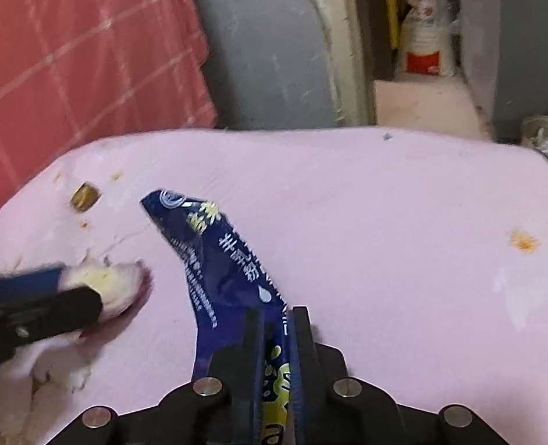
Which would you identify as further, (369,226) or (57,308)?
(369,226)

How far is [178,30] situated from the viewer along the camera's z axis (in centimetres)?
50.2

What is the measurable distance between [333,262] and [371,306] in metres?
0.03

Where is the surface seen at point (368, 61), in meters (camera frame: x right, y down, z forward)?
(0.197, -0.334, 0.673)

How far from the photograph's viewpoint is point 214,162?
0.24 metres

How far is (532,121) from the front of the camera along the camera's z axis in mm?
771

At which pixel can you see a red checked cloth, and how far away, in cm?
[42, 41], 30.1 cm

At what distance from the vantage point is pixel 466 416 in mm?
63

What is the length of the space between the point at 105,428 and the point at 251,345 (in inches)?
1.86

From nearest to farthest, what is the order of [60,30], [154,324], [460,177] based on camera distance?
1. [154,324]
2. [460,177]
3. [60,30]

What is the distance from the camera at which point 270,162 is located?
22.4 cm

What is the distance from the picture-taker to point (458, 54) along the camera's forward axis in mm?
1226

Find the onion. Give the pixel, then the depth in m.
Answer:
(121, 282), 0.165 m

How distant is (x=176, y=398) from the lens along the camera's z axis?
72 mm

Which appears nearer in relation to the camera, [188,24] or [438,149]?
[438,149]

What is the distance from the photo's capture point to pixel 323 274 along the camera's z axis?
0.14 metres

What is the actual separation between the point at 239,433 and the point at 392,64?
151.5 cm

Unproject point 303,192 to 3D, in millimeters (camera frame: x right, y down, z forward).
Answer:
(16, -16, 190)

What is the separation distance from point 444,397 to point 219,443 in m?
0.08

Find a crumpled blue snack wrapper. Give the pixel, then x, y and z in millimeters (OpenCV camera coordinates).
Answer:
(211,267), at (-25, 18, 141)
